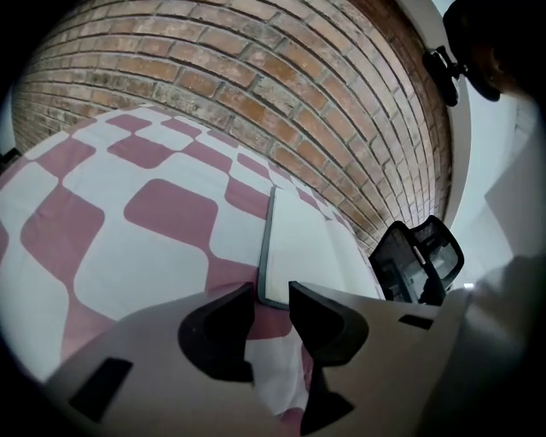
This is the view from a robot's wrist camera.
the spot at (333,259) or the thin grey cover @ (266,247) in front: the thin grey cover @ (266,247)
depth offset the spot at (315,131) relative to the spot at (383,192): -16.0 centimeters
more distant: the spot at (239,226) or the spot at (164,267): the spot at (239,226)
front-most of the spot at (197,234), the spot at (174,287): the spot at (174,287)
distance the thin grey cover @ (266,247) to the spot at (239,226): 3.9 centimeters
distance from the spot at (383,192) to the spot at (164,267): 70.6 centimeters
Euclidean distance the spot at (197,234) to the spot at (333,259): 21.7 centimeters
